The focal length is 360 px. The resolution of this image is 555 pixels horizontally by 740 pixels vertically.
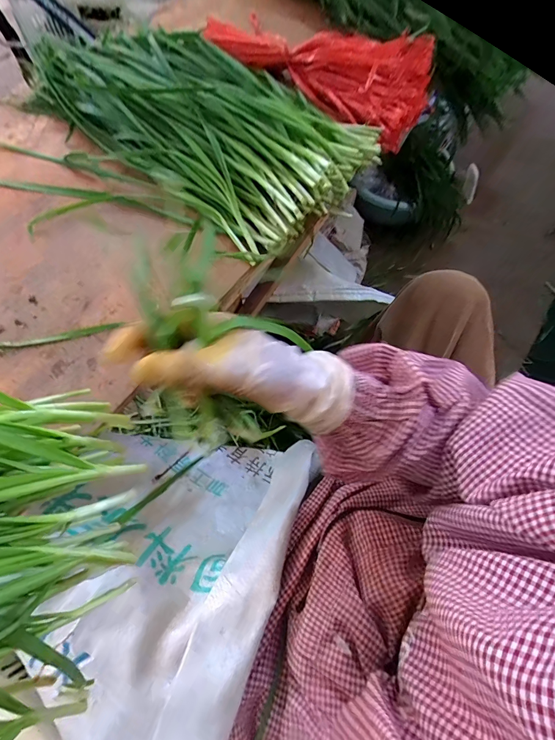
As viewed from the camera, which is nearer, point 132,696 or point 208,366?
point 208,366

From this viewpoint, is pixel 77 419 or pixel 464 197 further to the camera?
pixel 464 197

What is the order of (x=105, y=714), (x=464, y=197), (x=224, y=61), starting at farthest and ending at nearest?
1. (x=464, y=197)
2. (x=224, y=61)
3. (x=105, y=714)

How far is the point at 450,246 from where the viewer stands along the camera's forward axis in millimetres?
1067

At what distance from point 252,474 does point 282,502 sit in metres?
0.12

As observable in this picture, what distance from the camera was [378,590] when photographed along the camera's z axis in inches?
11.87

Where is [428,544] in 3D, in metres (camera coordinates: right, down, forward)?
(0.118, 0.137, 0.280)

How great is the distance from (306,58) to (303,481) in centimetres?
54.5

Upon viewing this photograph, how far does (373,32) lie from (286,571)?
72.0 cm

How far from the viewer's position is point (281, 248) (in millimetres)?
415

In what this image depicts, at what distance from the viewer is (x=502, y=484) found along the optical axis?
23.3cm

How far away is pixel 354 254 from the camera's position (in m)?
0.86

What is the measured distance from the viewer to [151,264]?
40.2 cm

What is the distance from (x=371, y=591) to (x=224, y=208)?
1.377ft

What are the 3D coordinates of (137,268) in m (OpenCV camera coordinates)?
(-0.157, -0.113, 0.399)

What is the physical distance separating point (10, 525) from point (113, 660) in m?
0.19

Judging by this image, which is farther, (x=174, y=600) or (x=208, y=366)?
(x=174, y=600)

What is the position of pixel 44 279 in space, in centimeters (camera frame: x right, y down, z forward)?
(-25.8, -10.1, 39.7)

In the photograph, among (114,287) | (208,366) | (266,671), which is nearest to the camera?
(208,366)

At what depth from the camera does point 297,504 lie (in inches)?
15.66

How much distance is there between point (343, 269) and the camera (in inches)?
31.16

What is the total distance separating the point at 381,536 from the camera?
0.34m

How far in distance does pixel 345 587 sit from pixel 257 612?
0.08 metres
